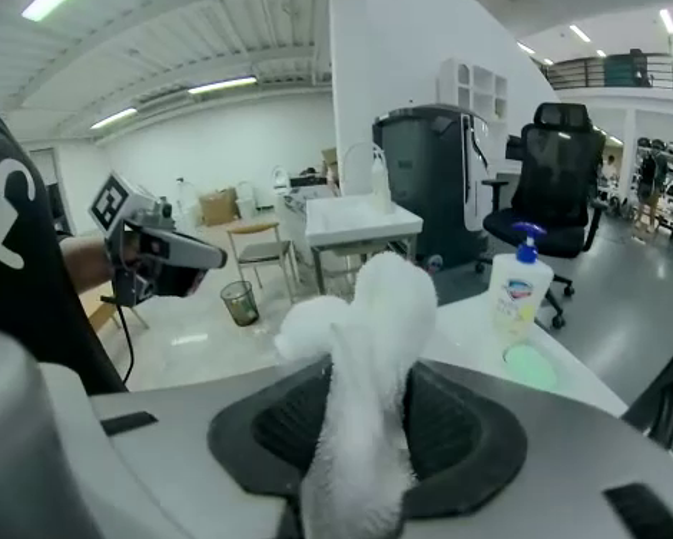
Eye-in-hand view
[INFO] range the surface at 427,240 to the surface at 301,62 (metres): 4.0
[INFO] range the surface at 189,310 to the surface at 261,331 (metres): 0.9
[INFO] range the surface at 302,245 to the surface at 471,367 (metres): 1.7
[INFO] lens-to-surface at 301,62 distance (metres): 2.9
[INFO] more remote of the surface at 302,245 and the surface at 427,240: surface at 302,245
